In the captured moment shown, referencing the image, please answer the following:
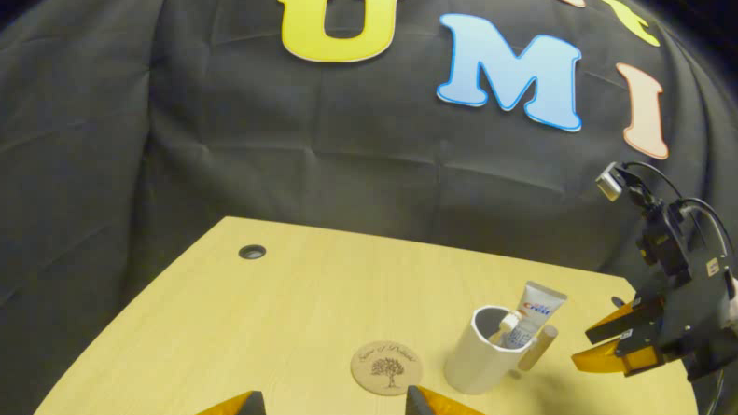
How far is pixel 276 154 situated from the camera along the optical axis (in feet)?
2.502

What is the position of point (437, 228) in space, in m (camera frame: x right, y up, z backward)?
(0.186, -0.059, -0.799)

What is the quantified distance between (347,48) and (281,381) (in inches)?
31.31

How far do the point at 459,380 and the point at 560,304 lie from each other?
17.6 cm

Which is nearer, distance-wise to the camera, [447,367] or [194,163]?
[447,367]

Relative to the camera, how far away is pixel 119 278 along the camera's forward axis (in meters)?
0.711

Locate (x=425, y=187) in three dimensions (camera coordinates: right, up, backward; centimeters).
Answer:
(14.9, 6.1, -77.3)

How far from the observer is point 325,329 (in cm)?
40.8

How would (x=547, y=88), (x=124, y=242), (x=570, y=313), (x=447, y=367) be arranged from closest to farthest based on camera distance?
(x=447, y=367) < (x=570, y=313) < (x=547, y=88) < (x=124, y=242)

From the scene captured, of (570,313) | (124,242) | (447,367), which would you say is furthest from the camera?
(124,242)

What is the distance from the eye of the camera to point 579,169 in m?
0.601

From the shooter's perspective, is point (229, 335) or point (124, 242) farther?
point (124, 242)

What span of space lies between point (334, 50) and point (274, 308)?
2.242ft

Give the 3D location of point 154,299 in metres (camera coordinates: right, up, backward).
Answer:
(-0.382, -0.169, -0.406)

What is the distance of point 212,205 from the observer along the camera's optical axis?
2.624 feet

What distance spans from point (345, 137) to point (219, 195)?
1.327 feet

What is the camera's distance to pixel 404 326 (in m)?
0.427

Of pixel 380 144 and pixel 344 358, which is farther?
pixel 380 144

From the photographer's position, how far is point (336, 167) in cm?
76.9

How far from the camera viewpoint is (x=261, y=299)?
45.5 centimetres

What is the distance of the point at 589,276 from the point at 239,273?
2.748ft

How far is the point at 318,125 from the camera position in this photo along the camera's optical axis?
2.431 ft

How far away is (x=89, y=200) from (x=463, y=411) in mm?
951
